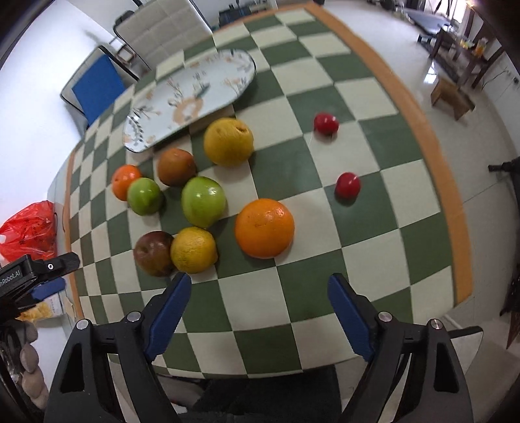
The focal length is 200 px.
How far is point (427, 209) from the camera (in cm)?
19.2
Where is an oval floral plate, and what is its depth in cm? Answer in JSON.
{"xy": [212, 83], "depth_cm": 28.6}
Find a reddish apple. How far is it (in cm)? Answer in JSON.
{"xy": [349, 184], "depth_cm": 20.4}
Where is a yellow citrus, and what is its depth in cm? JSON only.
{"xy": [228, 138], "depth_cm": 21.0}
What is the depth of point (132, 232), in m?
0.31
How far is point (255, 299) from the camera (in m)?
0.24
